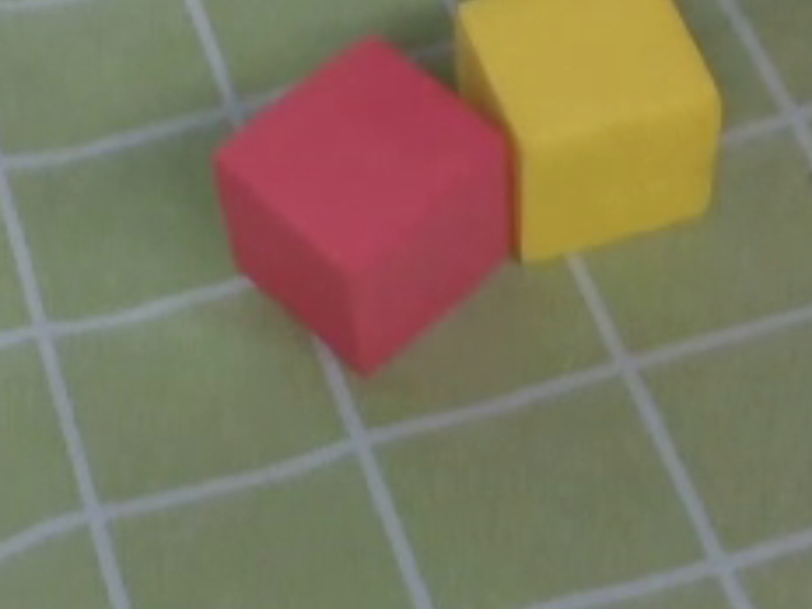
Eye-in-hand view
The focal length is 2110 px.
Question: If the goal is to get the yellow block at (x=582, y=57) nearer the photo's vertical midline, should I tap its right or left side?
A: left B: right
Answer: B

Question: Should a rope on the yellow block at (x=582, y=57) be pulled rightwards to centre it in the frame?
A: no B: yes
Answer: A

